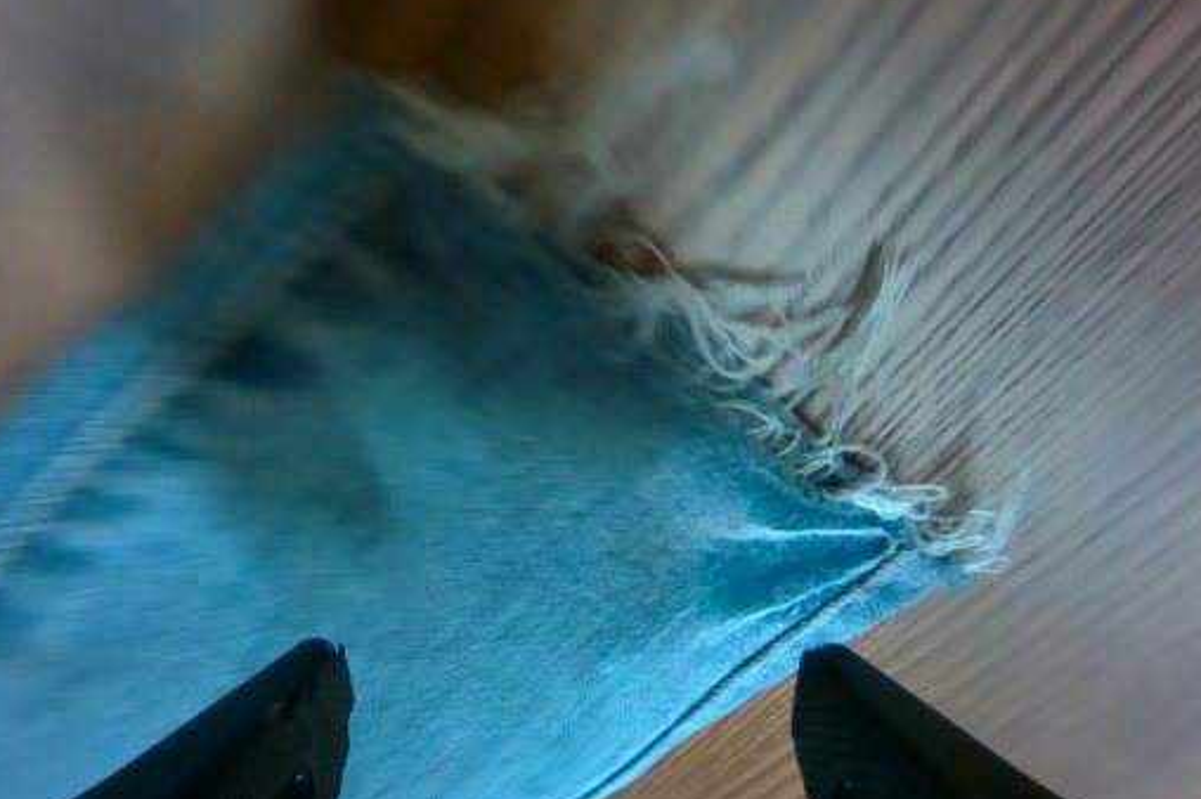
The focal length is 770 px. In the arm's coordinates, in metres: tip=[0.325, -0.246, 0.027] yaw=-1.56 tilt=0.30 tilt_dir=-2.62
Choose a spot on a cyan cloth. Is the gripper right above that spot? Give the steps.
Cyan cloth: pixel (369, 452)
Where the gripper would land: (539, 497)
Error right in the image: about -0.024 m
Error up in the image: about 0.012 m
Image right, in the arm's axes = (cos(yaw), sin(yaw)) = (cos(-1.56), sin(-1.56)) = (0.011, -1.000)
Image up, in the arm's axes = (-sin(yaw), cos(yaw)) = (1.000, 0.011)
Move = error right * image right + error up * image up = -0.024 * (0.011, -1.000) + 0.012 * (1.000, 0.011) = (0.012, 0.024) m
Goal = tip + move = (0.325, -0.246) + (0.012, 0.024) = (0.337, -0.222) m
Distance to move = sqrt(0.012^2 + 0.024^2) = 0.027 m
Lined up (within 0.02 m)? 0.027 >= 0.02, so no
